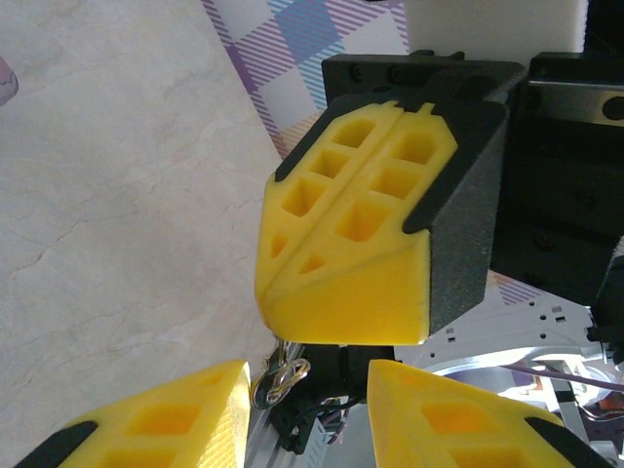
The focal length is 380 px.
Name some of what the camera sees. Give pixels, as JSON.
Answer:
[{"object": "small silvery ring", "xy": [283, 373]}]

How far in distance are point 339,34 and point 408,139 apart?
0.623 meters

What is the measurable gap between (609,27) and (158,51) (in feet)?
1.561

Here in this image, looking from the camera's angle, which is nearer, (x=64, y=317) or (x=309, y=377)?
(x=64, y=317)

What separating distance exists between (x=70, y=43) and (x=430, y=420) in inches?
17.54

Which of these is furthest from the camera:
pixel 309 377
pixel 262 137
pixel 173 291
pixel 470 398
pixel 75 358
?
pixel 262 137

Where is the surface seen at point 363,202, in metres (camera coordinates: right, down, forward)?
(0.013, -0.008, 0.088)

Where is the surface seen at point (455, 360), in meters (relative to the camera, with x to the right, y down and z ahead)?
(0.158, 0.132, 0.403)

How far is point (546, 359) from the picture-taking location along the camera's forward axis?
0.368 m

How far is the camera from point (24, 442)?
0.243 m

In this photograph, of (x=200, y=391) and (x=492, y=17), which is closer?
(x=200, y=391)

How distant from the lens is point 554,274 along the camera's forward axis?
11.6cm

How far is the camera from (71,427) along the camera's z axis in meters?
0.063

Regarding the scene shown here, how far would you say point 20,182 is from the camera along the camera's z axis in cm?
28.8

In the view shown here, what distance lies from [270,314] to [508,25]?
0.336ft

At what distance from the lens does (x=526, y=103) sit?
0.104 m

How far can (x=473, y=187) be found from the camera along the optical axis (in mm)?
84

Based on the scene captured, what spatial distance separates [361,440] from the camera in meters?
0.608
